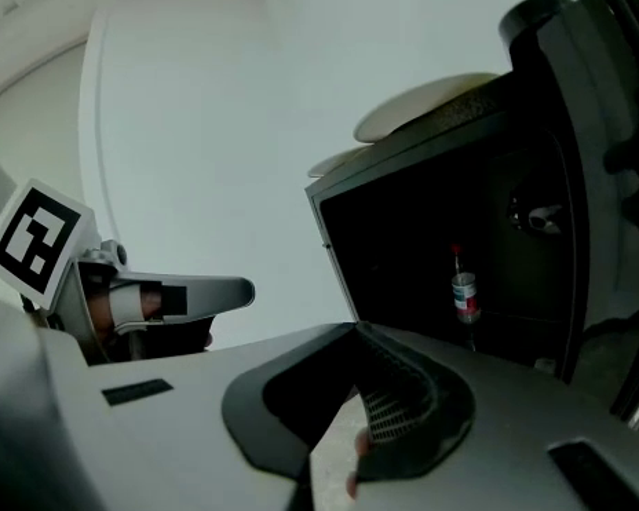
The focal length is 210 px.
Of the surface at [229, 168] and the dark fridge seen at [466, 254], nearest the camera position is the dark fridge seen at [466, 254].
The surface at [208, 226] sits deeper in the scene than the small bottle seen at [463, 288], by 0.332m.
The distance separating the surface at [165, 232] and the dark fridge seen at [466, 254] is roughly 0.965m.
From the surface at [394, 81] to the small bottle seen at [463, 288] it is 0.575m.
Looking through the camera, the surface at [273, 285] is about 0.851m away.
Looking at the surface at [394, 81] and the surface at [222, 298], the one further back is the surface at [394, 81].
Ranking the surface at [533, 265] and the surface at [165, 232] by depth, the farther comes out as the surface at [165, 232].
